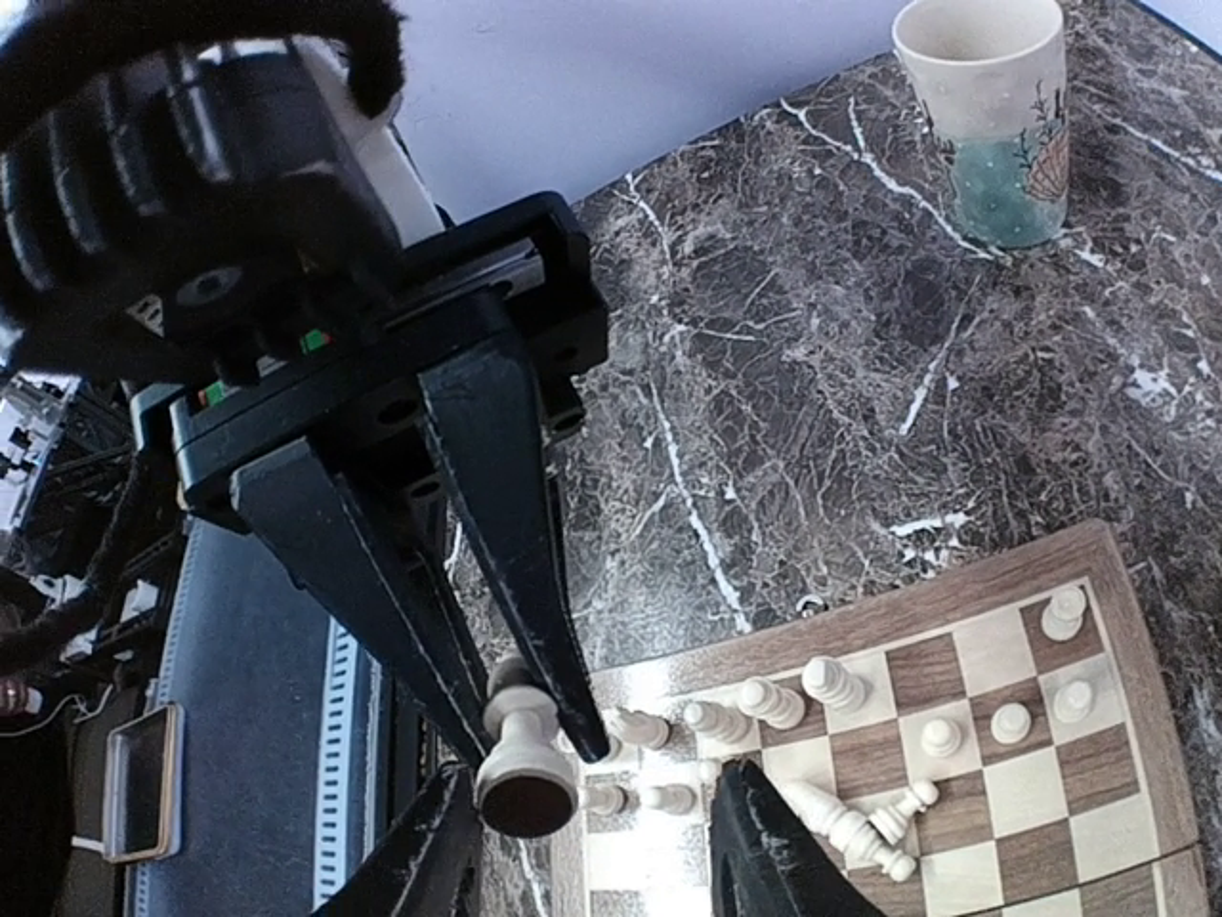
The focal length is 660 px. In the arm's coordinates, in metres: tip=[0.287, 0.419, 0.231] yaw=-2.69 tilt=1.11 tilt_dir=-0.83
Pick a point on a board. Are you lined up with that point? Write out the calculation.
Board: pixel (1066, 822)
Going straight down, the gripper lands at: (595, 792)
Offset right in the image: about 0.094 m
Offset up in the image: about -0.024 m
Image right, in the arm's axes = (cos(yaw), sin(yaw)) = (cos(-2.69), sin(-2.69)) = (-0.900, -0.436)
Image up, in the arm's axes = (-sin(yaw), cos(yaw)) = (0.436, -0.900)
Move = offset right * image right + offset up * image up = 0.094 * (-0.900, -0.436) + (-0.024) * (0.436, -0.900) = (-0.095, -0.019) m
Target = tip + move = (0.287, 0.419) + (-0.095, -0.019) = (0.192, 0.400) m
Distance to move = sqrt((-0.095)^2 + (-0.019)^2) = 0.097 m
Lined up (within 0.02 m)? 0.097 >= 0.02, so no
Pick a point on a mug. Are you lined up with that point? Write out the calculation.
Mug: pixel (990, 161)
Going straight down, the gripper lands at: (595, 792)
Offset right in the image: about 0.161 m
Offset up in the image: about 0.272 m
Image right, in the arm's axes = (cos(yaw), sin(yaw)) = (cos(-2.69), sin(-2.69)) = (-0.900, -0.436)
Image up, in the arm's axes = (-sin(yaw), cos(yaw)) = (0.436, -0.900)
Move = offset right * image right + offset up * image up = 0.161 * (-0.900, -0.436) + 0.272 * (0.436, -0.900) = (-0.026, -0.315) m
Target = tip + move = (0.287, 0.419) + (-0.026, -0.315) = (0.261, 0.104) m
Distance to move = sqrt((-0.026)^2 + (-0.315)^2) = 0.316 m
Lined up (within 0.02 m)? 0.316 >= 0.02, so no
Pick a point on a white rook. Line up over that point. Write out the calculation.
White rook: pixel (766, 702)
Going straight down, the gripper lands at: (595, 792)
Offset right in the image: about -0.019 m, ignoring height (the point only appears right of the landing spot because of the viewpoint)
Offset up in the image: about 0.048 m
Image right, in the arm's axes = (cos(yaw), sin(yaw)) = (cos(-2.69), sin(-2.69)) = (-0.900, -0.436)
Image up, in the arm's axes = (-sin(yaw), cos(yaw)) = (0.436, -0.900)
Move = offset right * image right + offset up * image up = -0.019 * (-0.900, -0.436) + 0.048 * (0.436, -0.900) = (0.038, -0.035) m
Target = tip + move = (0.287, 0.419) + (0.038, -0.035) = (0.325, 0.384) m
Distance to move = sqrt(0.038^2 + (-0.035)^2) = 0.052 m
Lined up to begin with (within 0.02 m)? 0.052 >= 0.02, so no
